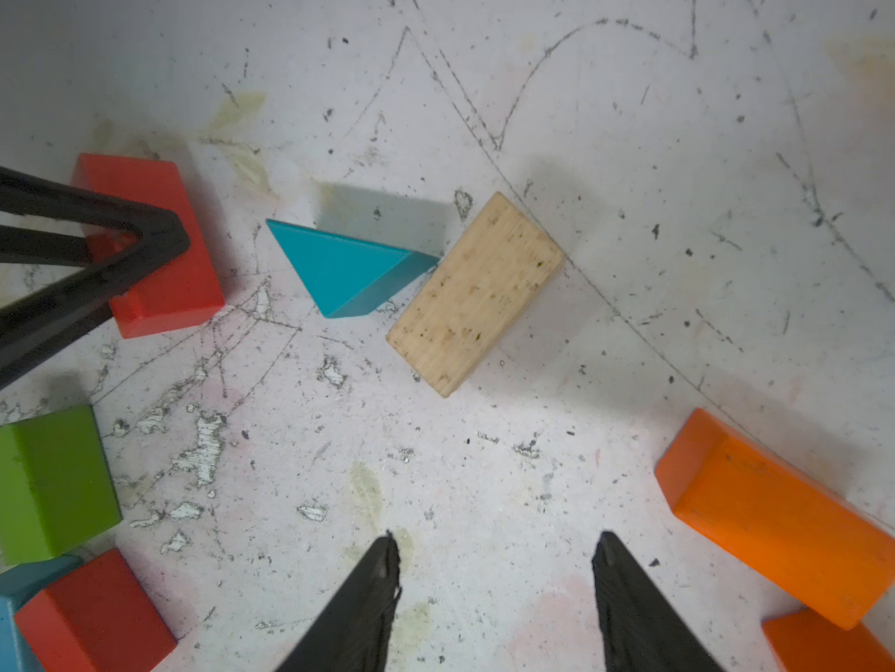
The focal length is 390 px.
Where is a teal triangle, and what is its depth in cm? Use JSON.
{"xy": [345, 267], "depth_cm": 13.2}
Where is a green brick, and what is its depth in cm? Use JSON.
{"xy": [45, 482], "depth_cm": 17.8}
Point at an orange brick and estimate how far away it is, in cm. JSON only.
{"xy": [779, 513], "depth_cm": 11.5}
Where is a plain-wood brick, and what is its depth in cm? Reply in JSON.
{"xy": [477, 291], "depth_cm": 12.5}
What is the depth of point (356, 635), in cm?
6.9
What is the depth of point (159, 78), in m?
0.17
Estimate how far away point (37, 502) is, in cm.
17.4
